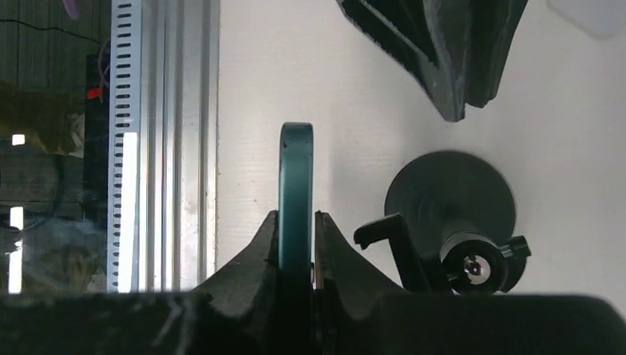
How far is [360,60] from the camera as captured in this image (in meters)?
0.39

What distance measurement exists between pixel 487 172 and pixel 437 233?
72 millimetres

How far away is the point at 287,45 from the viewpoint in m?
0.41

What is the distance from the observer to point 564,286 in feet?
1.19

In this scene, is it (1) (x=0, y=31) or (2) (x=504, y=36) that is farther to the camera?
(1) (x=0, y=31)

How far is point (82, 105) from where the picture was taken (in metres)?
0.99

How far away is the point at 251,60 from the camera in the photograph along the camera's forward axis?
414mm

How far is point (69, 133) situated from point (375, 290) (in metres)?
1.07

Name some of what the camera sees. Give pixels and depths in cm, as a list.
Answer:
- aluminium rail (159,83): 43.4 cm
- teal phone (296,168): 9.4 cm

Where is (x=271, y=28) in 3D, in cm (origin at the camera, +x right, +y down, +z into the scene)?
(-4.2, -15.1, 41.0)

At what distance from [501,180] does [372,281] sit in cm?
32.5

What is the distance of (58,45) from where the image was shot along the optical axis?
138.4 centimetres

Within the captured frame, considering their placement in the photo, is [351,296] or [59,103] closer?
[351,296]

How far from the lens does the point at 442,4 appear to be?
0.14 m

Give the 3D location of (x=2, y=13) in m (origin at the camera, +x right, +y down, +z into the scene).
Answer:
(-1.118, -0.589, 1.432)

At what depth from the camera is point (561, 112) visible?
0.36 meters

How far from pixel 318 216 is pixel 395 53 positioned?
0.10 metres

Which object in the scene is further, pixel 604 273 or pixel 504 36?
pixel 604 273
